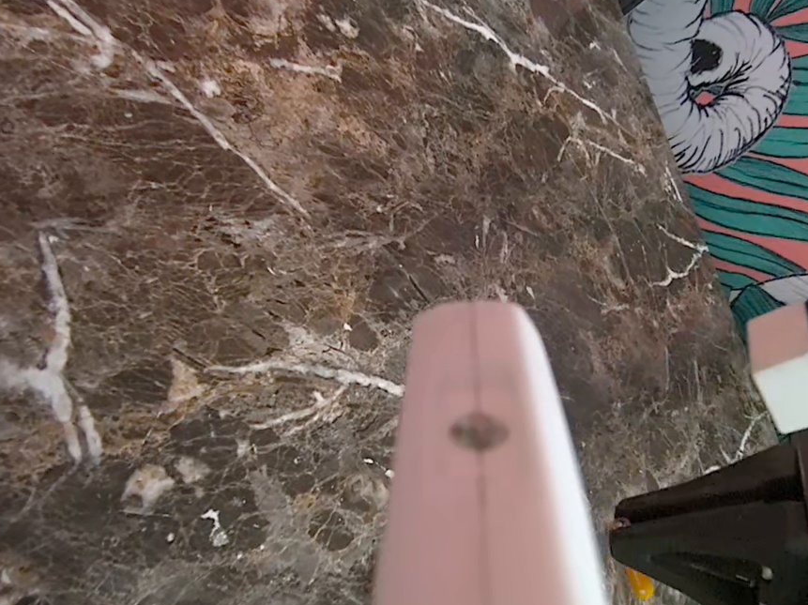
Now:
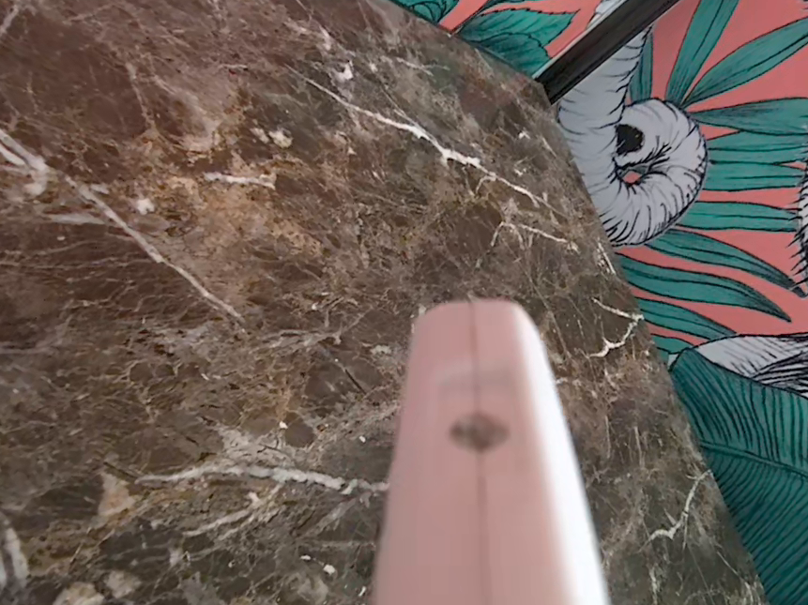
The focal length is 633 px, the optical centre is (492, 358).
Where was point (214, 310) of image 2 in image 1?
[280, 203]
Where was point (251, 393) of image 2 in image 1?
[316, 292]
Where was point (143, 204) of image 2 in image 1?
[209, 87]
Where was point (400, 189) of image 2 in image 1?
[467, 93]
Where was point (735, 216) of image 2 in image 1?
out of view
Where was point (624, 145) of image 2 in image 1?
[699, 63]
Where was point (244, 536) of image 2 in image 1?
[309, 434]
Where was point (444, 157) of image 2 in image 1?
[512, 62]
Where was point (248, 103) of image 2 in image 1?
out of view
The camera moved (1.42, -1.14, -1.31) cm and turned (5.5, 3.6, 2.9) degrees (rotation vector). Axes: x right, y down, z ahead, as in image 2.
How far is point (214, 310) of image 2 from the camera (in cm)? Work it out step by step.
Match in image 1: (280, 203)
Lens distortion: small, but non-square pixels can throw off triangulation
Estimated depth ≈ 29.1 cm
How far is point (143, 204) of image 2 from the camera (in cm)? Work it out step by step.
Match in image 1: (209, 87)
Lens distortion: small, but non-square pixels can throw off triangulation
Estimated depth ≈ 28.4 cm
